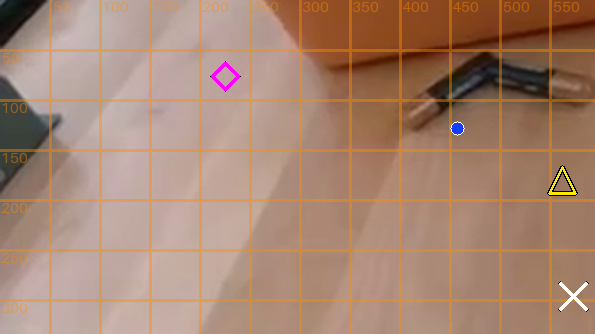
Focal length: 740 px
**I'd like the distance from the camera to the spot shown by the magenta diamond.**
381 mm

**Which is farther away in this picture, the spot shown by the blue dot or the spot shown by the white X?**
the spot shown by the blue dot

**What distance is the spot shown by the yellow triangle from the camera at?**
236 mm

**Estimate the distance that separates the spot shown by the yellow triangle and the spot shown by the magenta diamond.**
195 mm

